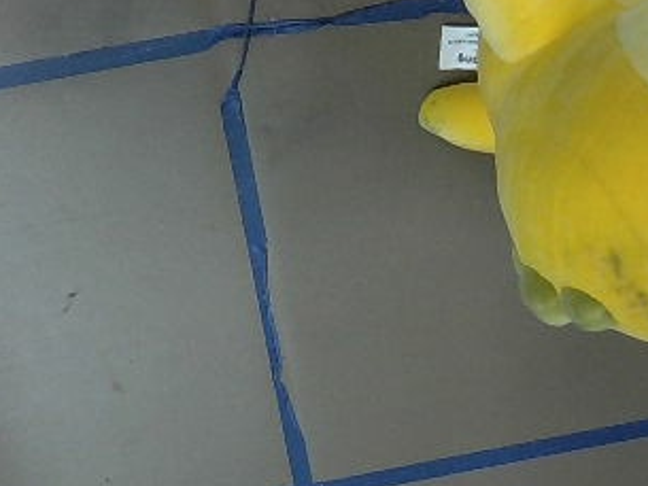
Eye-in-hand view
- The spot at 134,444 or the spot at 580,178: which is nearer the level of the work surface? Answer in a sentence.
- It's the spot at 134,444.
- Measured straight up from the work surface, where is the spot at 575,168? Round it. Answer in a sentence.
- It's 19 cm up.
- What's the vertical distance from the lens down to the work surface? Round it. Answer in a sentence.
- The camera is at 46 cm.
